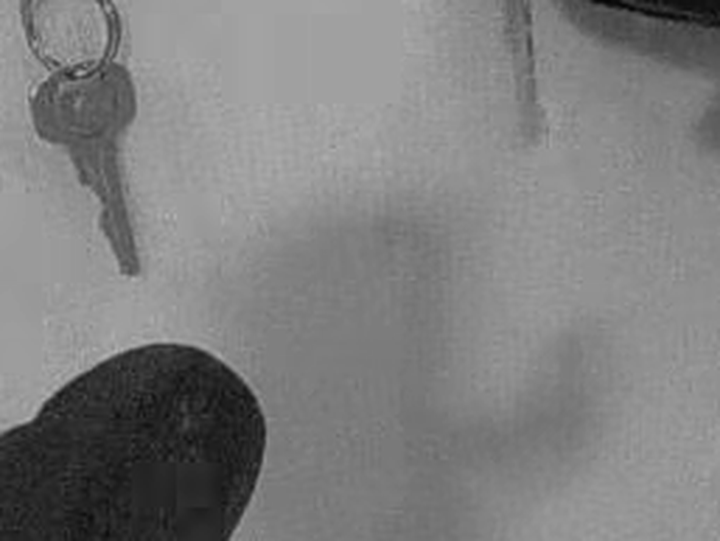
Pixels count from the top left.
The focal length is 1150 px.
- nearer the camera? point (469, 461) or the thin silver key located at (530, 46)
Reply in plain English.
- Looking at point (469, 461) and the thin silver key located at (530, 46), what sits nearer the lens is the thin silver key located at (530, 46).
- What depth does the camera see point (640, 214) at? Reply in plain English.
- Relative to the camera, point (640, 214) sits at a depth of 0.295m.
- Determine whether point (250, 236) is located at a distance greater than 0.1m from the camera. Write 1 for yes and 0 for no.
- 1
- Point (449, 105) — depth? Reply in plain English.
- Point (449, 105) lies at roughly 0.284m from the camera.
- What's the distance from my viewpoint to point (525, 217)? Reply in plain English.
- From the lens, point (525, 217) is about 0.297m away.
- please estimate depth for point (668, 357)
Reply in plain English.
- The photo places point (668, 357) at a depth of 0.315m.
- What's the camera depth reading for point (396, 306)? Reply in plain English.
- Point (396, 306) appears at a camera distance of 0.311m.
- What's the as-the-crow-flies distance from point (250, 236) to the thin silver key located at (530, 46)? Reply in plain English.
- Between point (250, 236) and the thin silver key located at (530, 46), the distance is 0.087m.
